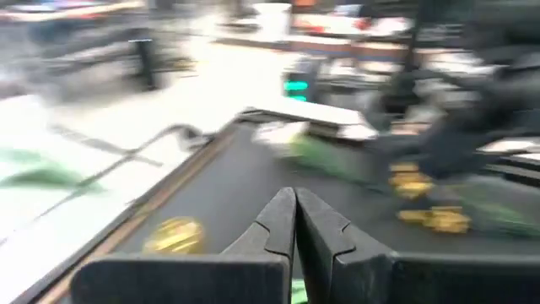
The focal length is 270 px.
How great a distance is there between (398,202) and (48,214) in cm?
197.7

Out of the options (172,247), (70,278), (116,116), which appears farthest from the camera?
(116,116)

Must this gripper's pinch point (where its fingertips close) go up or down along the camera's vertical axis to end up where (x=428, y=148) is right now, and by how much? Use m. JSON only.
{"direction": "up", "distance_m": 0.026}

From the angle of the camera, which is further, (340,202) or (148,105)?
(148,105)

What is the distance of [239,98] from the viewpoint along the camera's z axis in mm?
3052

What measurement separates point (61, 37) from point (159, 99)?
1135mm

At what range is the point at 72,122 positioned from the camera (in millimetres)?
2654

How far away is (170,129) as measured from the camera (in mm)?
2510

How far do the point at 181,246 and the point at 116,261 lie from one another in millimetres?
311

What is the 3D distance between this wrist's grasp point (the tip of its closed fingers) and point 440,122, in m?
0.24

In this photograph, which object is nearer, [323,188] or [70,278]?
[70,278]

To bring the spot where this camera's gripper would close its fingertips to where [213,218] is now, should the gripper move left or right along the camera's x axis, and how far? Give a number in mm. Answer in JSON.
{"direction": "left", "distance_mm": 108}

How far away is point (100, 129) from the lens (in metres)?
2.52

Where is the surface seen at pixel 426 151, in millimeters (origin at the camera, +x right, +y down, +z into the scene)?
(160, -3, 281)

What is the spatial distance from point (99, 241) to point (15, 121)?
3210 mm

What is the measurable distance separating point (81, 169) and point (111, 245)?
2013mm

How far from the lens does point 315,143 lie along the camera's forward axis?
0.63m

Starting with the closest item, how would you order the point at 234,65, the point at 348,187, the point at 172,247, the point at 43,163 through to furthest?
the point at 172,247
the point at 348,187
the point at 43,163
the point at 234,65

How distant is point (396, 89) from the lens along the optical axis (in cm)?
52.2

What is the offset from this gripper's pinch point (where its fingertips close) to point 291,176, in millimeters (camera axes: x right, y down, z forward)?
(30, 26, 445)

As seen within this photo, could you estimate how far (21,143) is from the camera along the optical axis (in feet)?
7.63

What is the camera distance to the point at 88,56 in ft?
10.10

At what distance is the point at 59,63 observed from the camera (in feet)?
9.48

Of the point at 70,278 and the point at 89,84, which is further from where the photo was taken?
the point at 89,84

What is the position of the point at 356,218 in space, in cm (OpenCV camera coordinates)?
(14.3, 10.8, 46.1)

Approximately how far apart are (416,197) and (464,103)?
0.25m

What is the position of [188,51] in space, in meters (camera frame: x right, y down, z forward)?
(-1.366, -1.698, 4.479)
